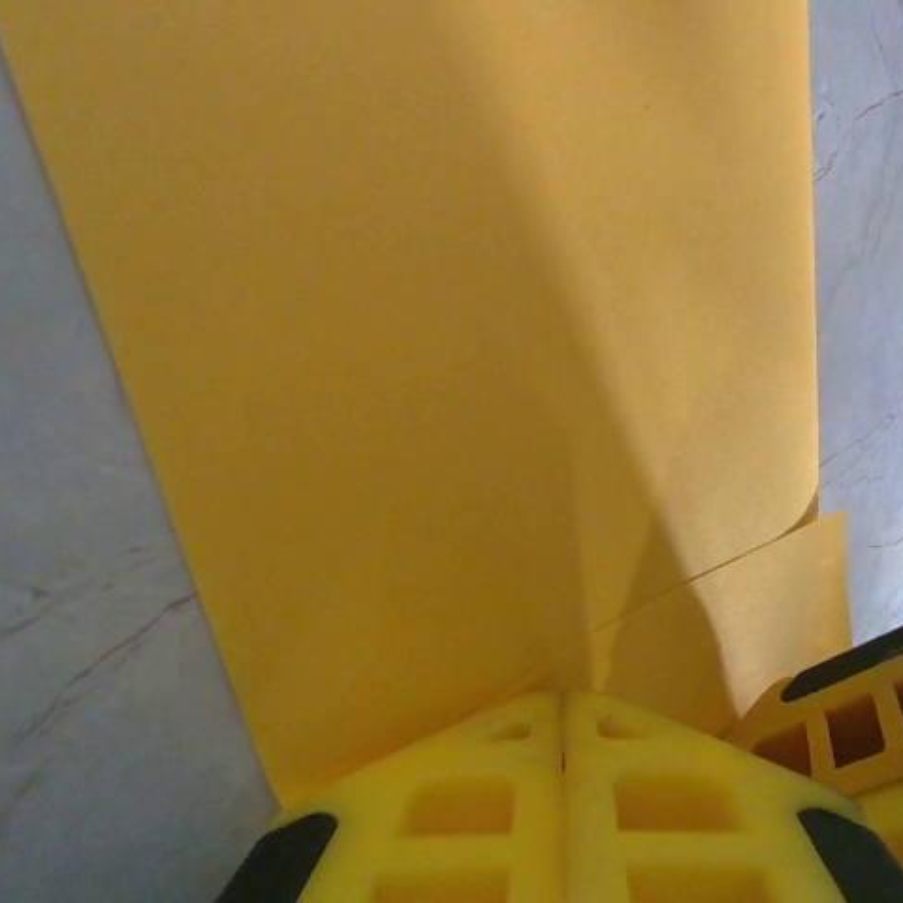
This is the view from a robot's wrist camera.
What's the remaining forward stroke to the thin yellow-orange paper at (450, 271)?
Around 0.8cm
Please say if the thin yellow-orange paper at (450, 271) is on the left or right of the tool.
Left
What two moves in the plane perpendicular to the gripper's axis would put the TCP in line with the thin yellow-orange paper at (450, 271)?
Left 1.1cm; up 5.6cm
